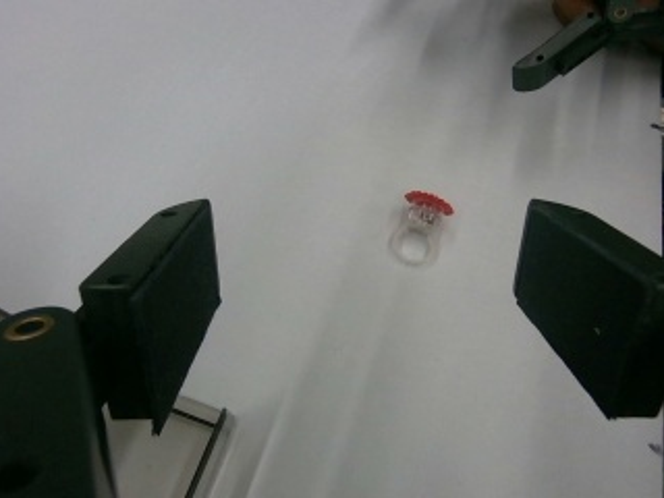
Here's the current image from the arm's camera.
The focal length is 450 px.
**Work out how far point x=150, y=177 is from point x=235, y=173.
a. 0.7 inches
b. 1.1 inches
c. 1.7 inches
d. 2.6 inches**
c.

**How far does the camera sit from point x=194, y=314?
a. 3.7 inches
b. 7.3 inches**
a.

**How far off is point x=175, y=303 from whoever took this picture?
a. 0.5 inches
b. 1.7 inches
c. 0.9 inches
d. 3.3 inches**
d.

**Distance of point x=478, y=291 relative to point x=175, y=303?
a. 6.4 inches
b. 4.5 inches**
a.

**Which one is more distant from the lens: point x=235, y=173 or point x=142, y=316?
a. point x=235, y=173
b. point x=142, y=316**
a.

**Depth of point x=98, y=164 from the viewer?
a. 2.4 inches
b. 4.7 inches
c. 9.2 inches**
c.

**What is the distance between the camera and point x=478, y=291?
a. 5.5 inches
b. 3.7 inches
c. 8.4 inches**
c.

